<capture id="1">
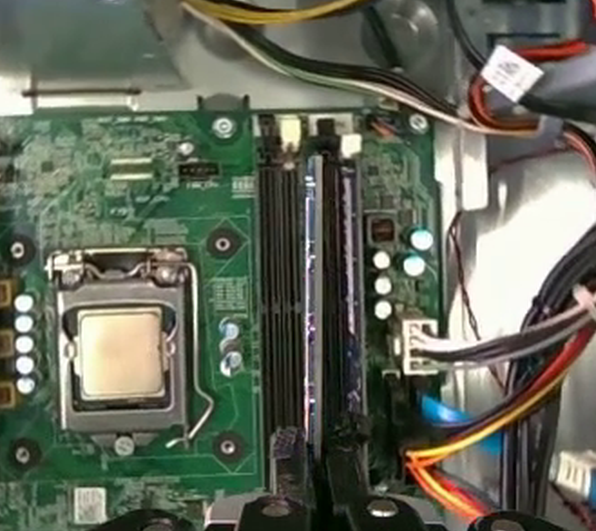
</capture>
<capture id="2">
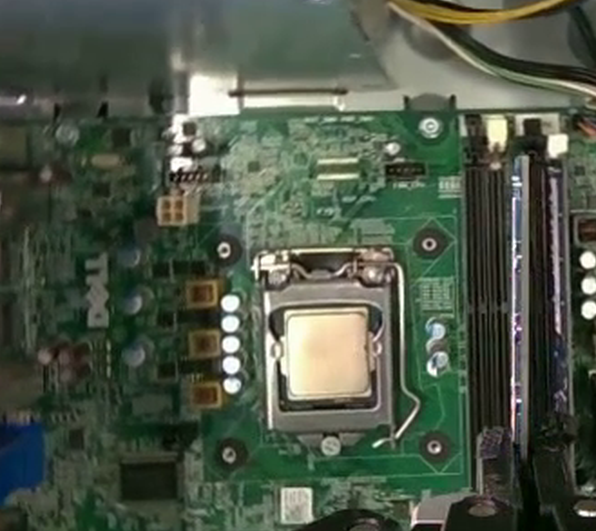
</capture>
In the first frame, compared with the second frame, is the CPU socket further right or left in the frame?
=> left
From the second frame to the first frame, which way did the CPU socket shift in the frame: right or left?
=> left
